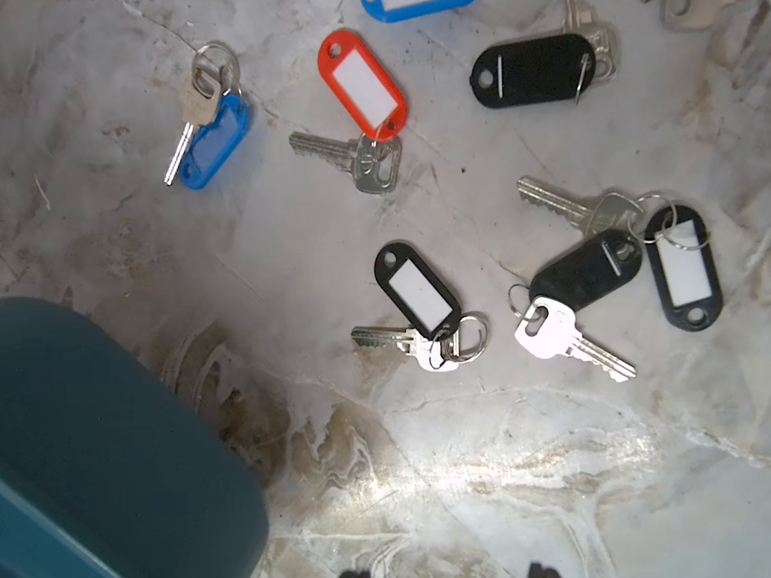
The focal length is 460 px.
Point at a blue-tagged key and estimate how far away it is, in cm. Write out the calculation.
Location: (220, 137)
Endpoints: (185, 186), (244, 101)
Apparent size = sqrt((244 - 185)**2 + (186 - 101)**2) = 103 px
Actual size ~ 4.7 cm
Distance from the camera = focal length * actual size / apparent size = 460 * 4.7 / 103 = 21.0 cm
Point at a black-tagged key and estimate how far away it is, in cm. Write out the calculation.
Location: (531, 71)
Endpoints: (470, 76), (595, 64)
Apparent size = sqrt((595 - 470)**2 + (76 - 64)**2) = 126 px
Actual size ~ 4.8 cm
Distance from the camera = focal length * actual size / apparent size = 460 * 4.8 / 126 = 17.5 cm
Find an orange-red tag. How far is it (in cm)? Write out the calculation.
Location: (352, 71)
Endpoints: (327, 37), (397, 133)
Apparent size = sqrt((397 - 327)**2 + (133 - 37)**2) = 119 px
Actual size ~ 4.9 cm
Distance from the camera = focal length * actual size / apparent size = 460 * 4.9 / 119 = 18.9 cm
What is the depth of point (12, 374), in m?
0.149
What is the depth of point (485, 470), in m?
0.220
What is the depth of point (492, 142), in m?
0.193
